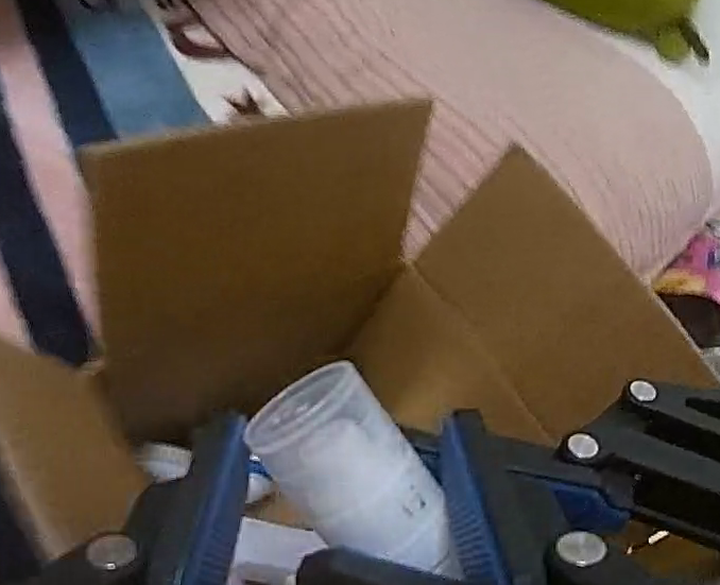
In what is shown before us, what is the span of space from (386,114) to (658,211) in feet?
0.957

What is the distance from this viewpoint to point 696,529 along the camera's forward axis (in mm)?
118

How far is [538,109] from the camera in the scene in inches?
16.13

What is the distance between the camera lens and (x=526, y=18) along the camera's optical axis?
512mm

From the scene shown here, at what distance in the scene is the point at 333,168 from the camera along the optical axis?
0.208m

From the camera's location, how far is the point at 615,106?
44.6 centimetres

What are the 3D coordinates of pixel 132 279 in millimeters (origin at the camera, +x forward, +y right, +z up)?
(173, -63, 3)

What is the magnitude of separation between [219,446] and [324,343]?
18.2 cm

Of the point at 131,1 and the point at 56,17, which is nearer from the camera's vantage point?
the point at 56,17

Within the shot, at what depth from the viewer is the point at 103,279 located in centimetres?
16.5

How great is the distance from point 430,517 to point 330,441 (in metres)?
0.022

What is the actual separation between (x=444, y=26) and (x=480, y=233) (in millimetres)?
285

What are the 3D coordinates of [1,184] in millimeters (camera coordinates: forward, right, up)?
(317, -198, 58)

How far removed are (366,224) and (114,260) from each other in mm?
99

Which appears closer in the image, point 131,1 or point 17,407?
point 17,407

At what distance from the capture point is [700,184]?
475 millimetres

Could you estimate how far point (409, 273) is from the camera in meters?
0.262

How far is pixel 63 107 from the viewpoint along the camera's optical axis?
0.366 meters

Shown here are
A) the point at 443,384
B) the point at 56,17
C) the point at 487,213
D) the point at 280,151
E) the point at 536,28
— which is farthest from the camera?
the point at 536,28

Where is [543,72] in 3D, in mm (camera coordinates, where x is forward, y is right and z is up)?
(448, 136, 161)

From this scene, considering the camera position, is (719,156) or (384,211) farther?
(719,156)

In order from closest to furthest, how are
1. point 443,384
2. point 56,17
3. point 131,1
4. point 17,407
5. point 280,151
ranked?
point 17,407 → point 280,151 → point 443,384 → point 56,17 → point 131,1

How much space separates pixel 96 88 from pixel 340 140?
262 millimetres
